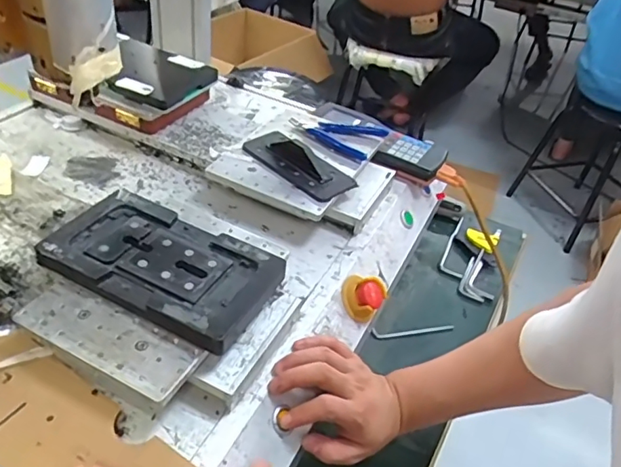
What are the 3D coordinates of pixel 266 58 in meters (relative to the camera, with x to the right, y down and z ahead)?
(-0.175, -0.692, 2.113)

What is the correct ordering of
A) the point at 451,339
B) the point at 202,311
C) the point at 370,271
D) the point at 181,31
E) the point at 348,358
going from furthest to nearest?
the point at 181,31, the point at 451,339, the point at 370,271, the point at 348,358, the point at 202,311

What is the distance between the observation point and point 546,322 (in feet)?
1.166

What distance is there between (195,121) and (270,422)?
0.439m

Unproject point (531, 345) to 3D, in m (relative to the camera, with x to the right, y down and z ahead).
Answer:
(0.150, 0.076, 0.364)

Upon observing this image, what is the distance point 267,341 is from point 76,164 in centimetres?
36.8

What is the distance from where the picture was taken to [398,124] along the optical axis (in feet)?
7.797

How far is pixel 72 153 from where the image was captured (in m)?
0.682

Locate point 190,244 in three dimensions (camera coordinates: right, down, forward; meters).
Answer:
(-0.112, 0.010, 0.496)

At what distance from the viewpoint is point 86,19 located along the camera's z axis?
434mm

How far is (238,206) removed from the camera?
2.102 ft

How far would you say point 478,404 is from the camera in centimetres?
49.0

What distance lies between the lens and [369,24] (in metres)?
1.841

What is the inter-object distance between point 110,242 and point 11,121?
0.357 meters

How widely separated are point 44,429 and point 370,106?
2.200 m

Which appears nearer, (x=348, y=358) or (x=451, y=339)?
(x=348, y=358)

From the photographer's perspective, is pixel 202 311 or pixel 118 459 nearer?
pixel 118 459

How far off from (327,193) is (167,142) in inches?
8.95

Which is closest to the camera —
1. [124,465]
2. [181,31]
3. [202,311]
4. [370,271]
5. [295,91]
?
[124,465]

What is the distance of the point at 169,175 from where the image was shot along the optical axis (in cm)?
67.1

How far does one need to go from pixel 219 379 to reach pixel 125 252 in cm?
14.6

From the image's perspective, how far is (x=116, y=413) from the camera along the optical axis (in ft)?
1.370

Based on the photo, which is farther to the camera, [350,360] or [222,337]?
[350,360]
